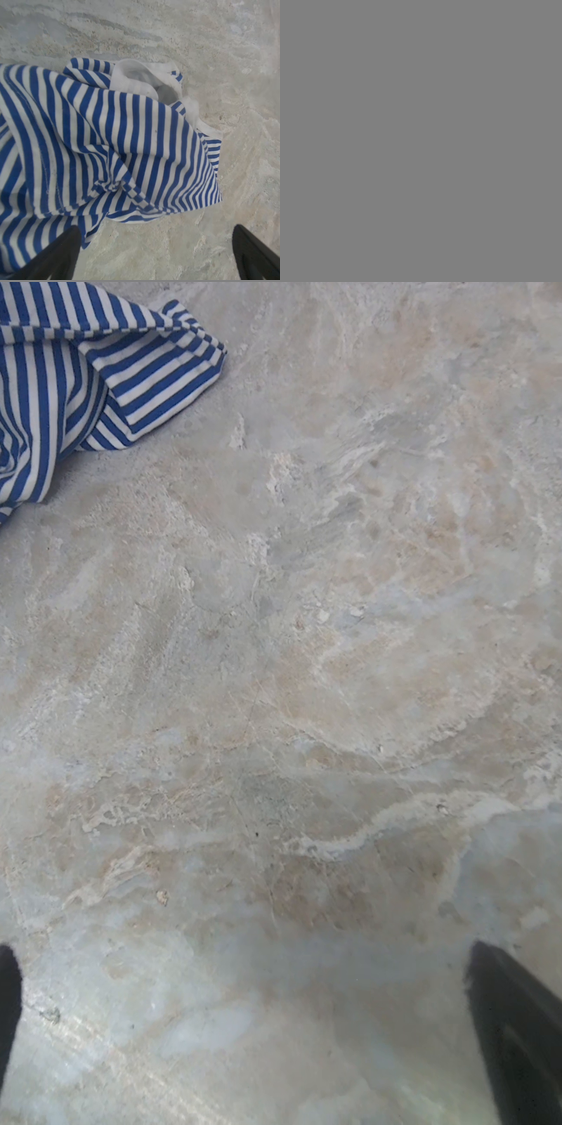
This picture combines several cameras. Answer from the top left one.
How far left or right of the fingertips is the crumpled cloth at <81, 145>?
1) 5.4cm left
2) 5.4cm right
1)
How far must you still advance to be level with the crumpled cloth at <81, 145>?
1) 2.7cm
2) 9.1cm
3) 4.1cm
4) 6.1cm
3)
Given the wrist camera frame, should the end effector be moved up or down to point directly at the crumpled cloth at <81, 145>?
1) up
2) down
1)
